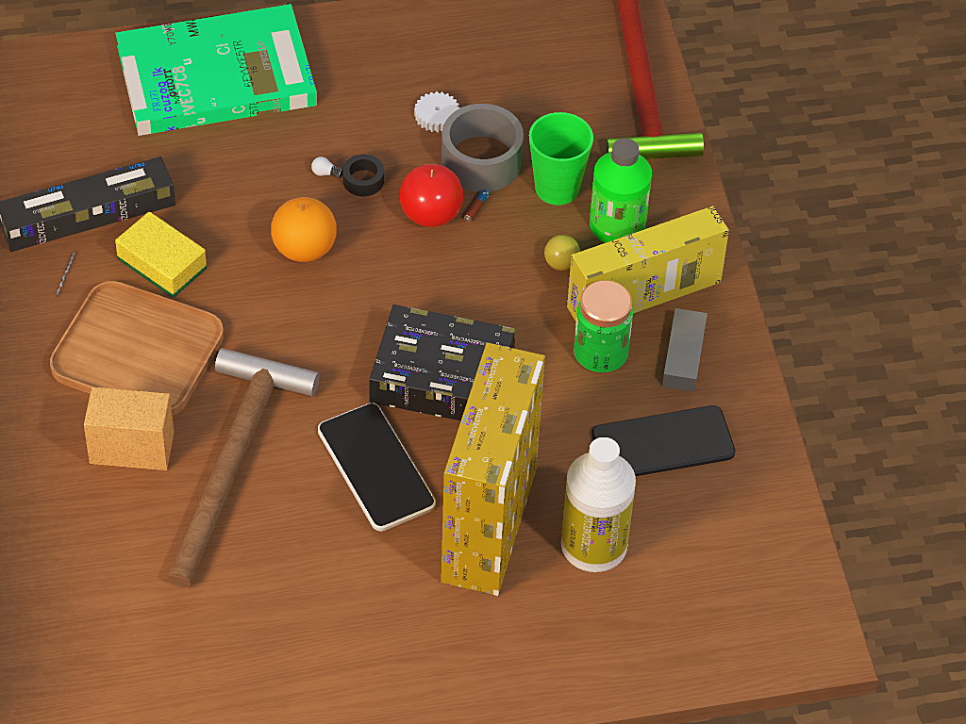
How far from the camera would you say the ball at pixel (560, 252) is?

~10.2 feet

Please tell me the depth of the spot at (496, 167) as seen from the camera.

~10.4 feet

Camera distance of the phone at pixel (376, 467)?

~9.7 feet

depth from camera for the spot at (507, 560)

~9.5 feet

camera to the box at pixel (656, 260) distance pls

~10.0 feet

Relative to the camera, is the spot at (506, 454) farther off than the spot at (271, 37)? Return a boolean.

false

